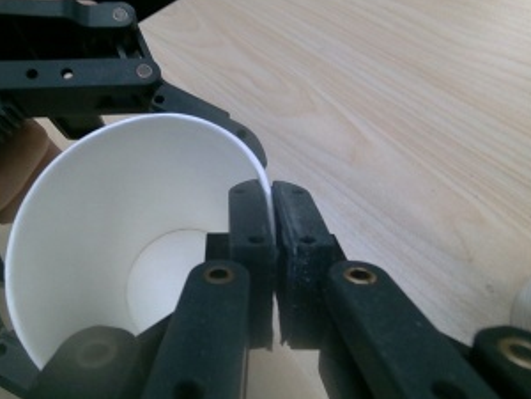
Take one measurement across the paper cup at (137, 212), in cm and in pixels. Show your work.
Physical size ≈ 6.3 cm
Edges: (14, 328), (224, 132)
Size in the image = √((224 - 14)² + (328 - 132)²) = 287 px
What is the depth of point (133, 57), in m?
0.134
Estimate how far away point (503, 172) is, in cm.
20.5
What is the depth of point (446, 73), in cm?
25.4
